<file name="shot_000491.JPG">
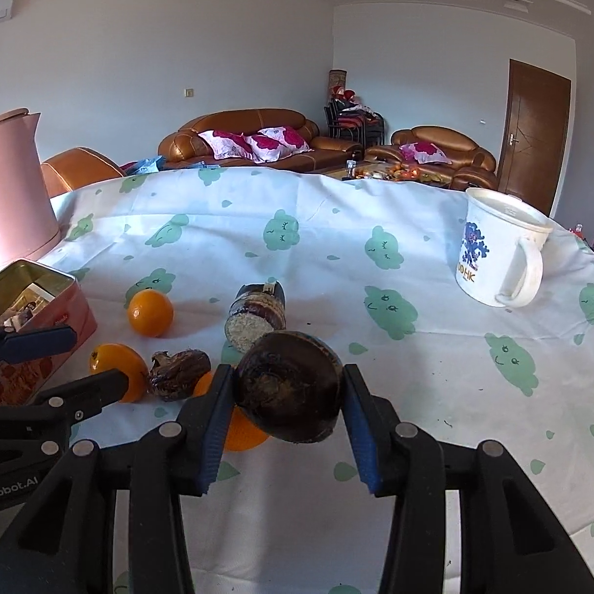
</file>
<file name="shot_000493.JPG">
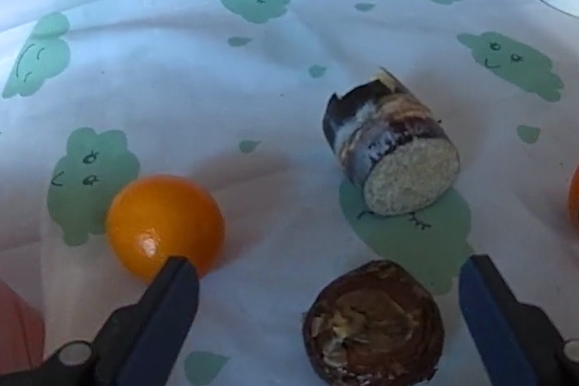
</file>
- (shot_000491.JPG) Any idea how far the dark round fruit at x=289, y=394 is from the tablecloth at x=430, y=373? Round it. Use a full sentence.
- The Euclidean distance from the dark round fruit at x=289, y=394 to the tablecloth at x=430, y=373 measures 0.13 m.
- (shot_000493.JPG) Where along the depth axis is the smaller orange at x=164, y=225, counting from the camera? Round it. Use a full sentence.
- The smaller orange at x=164, y=225 has a depth from the camera of 0.13 m.
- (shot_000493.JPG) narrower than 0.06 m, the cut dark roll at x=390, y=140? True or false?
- true
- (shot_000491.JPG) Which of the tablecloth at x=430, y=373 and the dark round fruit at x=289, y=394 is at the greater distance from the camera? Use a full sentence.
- Between the tablecloth at x=430, y=373 and the dark round fruit at x=289, y=394, the one lying at greater depth is the tablecloth.
